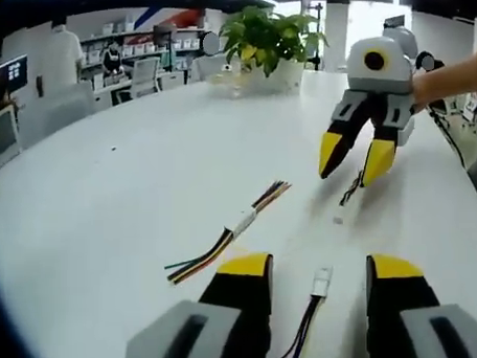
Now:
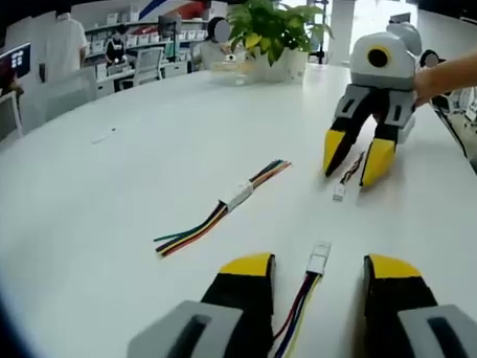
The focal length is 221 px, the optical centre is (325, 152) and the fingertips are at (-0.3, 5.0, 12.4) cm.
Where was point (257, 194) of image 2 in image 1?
[260, 217]
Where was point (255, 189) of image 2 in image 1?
[258, 214]
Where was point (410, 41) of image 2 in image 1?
[406, 44]
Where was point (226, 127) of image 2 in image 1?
[225, 145]
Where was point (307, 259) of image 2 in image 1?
[310, 282]
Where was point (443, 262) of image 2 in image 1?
[443, 270]
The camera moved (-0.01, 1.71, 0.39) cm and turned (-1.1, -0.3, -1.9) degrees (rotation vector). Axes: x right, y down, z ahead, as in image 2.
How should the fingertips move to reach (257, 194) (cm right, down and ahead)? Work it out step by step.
In image 1: (260, 217)
Lens distortion: too large to triangulate
Depth ≈ 18.8 cm
Right of the camera ≈ -6.0 cm
Down from the camera ≈ 3.7 cm
Offset = (right, down, depth) − fingertips = (-6.0, 3.7, 18.8) − (-0.3, 5.0, 12.4) = (-5.7, -1.3, 6.4) cm
Between the fingers? no
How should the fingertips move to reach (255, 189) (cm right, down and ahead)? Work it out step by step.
In image 1: (258, 214)
Lens distortion: too large to triangulate
Depth ≈ 19.3 cm
Right of the camera ≈ -6.4 cm
Down from the camera ≈ 3.4 cm
Offset = (right, down, depth) − fingertips = (-6.4, 3.4, 19.3) − (-0.3, 5.0, 12.4) = (-6.1, -1.6, 6.9) cm
Between the fingers? no
